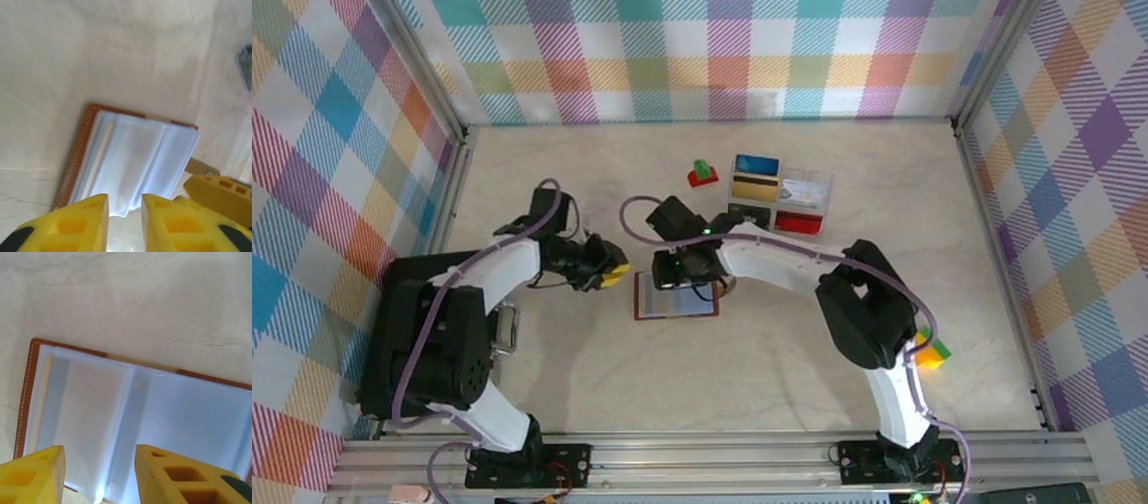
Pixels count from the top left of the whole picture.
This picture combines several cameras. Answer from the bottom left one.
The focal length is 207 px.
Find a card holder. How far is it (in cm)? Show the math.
Position in the image: (167, 420)
Edge pixels: (29, 414), (250, 465)
Apparent size = √((250 − 29)² + (465 − 414)²) = 227 px
Actual size ≈ 14.6 cm
Depth = focal length × actual size ÷ apparent size = 207 × 14.6 ÷ 227 = 13.3 cm
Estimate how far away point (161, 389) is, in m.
0.12
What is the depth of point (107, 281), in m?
0.13
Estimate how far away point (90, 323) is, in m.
0.14
